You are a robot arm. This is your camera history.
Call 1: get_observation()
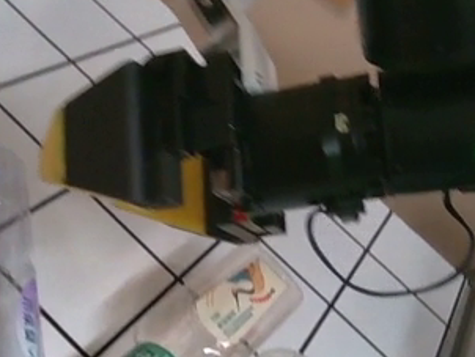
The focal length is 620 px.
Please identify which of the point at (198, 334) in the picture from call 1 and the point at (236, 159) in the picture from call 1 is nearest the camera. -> The point at (236, 159) in the picture from call 1
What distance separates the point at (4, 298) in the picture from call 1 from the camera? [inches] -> ~12 inches
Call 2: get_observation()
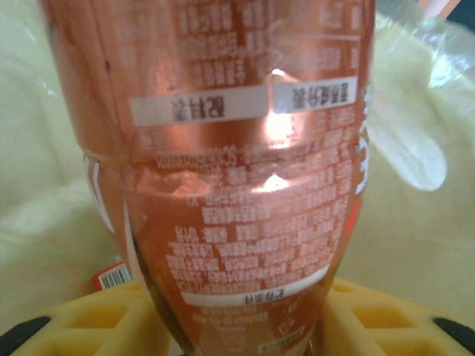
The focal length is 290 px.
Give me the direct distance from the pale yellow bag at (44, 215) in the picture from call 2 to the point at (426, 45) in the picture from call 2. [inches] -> ~9 inches
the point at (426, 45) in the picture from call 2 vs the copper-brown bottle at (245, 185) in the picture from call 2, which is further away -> The point at (426, 45) in the picture from call 2
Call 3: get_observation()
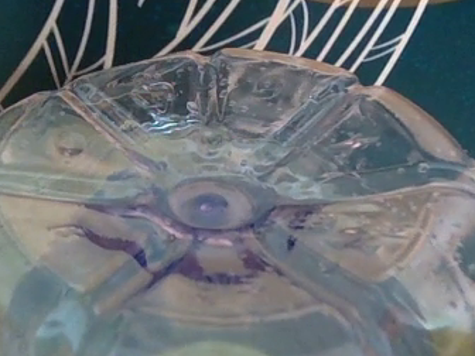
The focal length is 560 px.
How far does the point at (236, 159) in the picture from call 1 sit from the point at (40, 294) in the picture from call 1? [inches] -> ~7 inches
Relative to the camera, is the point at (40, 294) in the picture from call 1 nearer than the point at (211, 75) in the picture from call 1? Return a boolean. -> False
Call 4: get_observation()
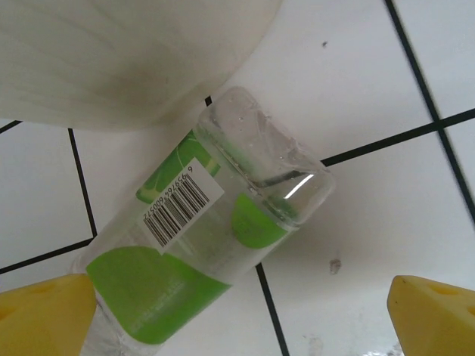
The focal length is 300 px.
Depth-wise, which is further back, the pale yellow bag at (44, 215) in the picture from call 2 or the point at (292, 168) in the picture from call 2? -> The pale yellow bag at (44, 215) in the picture from call 2
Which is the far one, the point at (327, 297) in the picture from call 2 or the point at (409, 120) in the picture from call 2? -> The point at (409, 120) in the picture from call 2
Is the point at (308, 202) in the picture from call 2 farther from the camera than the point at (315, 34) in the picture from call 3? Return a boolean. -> False
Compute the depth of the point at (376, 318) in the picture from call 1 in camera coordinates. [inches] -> ~21 inches
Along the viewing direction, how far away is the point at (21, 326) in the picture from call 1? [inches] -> ~11 inches
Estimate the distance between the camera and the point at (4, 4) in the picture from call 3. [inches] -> ~11 inches
